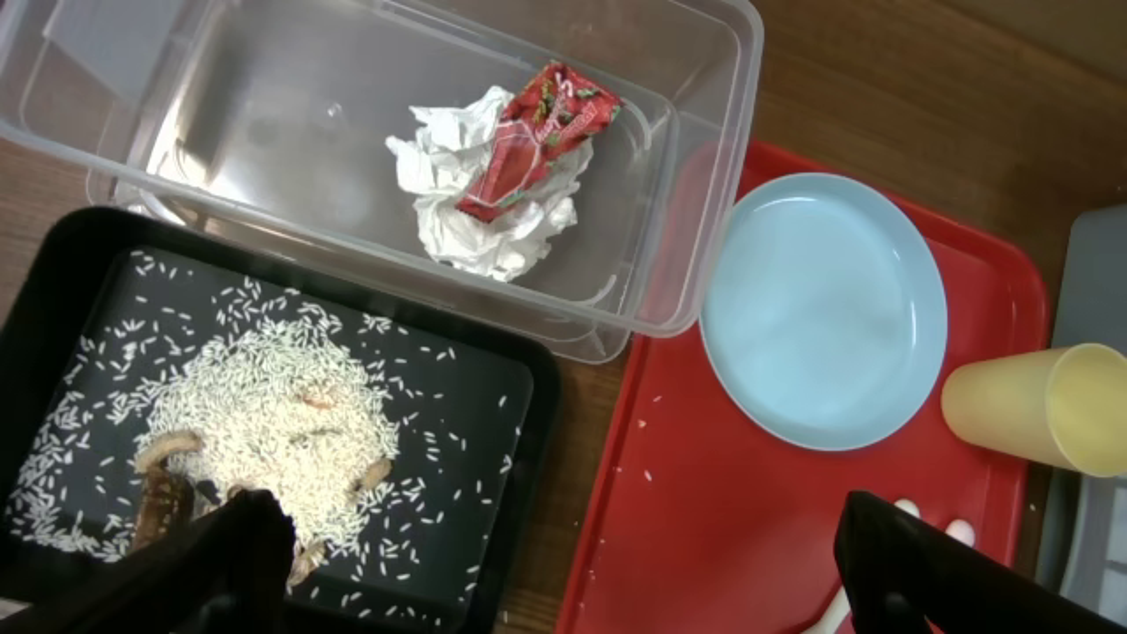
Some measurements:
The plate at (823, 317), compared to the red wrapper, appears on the right side in the image.
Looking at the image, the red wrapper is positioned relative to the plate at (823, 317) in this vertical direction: up.
